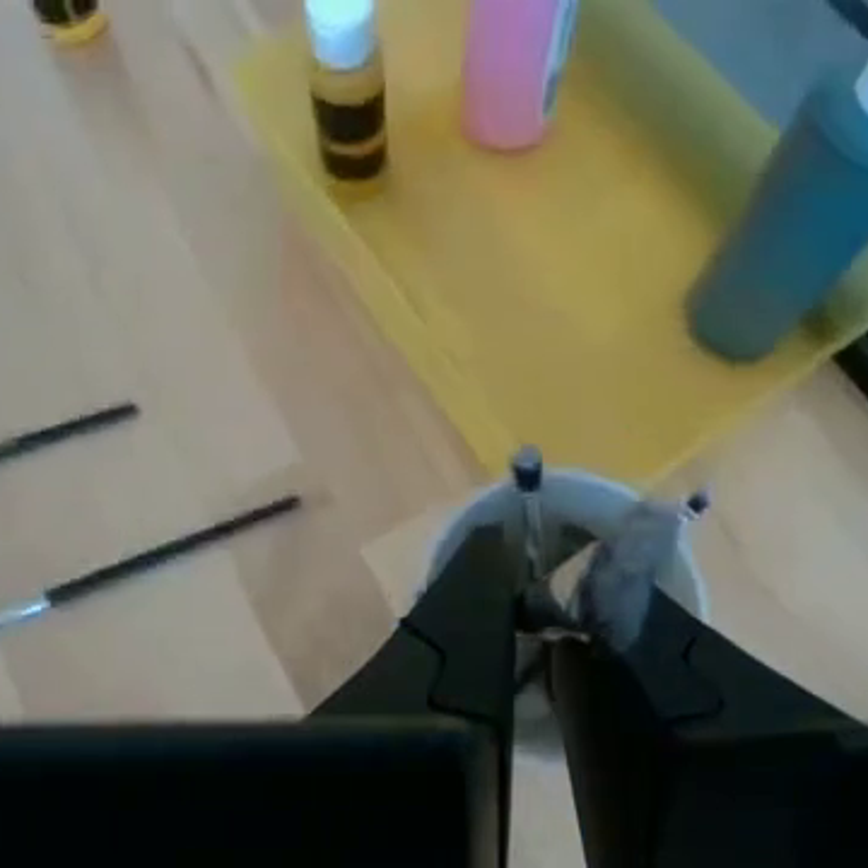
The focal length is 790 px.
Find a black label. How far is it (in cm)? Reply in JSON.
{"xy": [350, 124], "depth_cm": 34.7}
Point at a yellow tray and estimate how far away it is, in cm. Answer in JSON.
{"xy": [522, 256], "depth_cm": 38.6}
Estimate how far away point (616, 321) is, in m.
0.38
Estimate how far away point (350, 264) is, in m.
0.34
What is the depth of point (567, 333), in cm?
37.1
